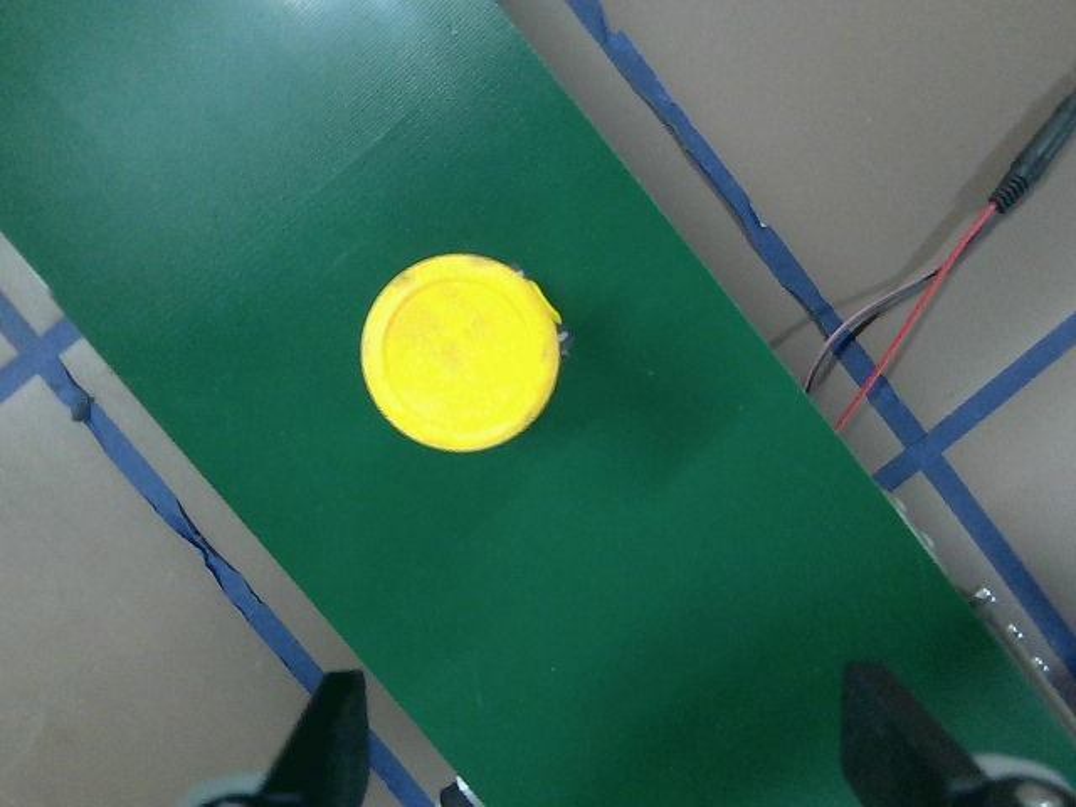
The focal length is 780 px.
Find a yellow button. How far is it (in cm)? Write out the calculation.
Position in the image: (461, 345)
Edge pixels: (362, 353), (559, 353)
Apparent size = 559 - 362 = 197 px
Actual size ≈ 4.4 cm
Depth = focal length × actual size / apparent size = 780 × 4.4 / 197 = 17.4 cm
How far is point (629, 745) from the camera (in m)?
0.231
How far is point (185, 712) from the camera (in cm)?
30.2
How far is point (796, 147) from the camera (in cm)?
28.8
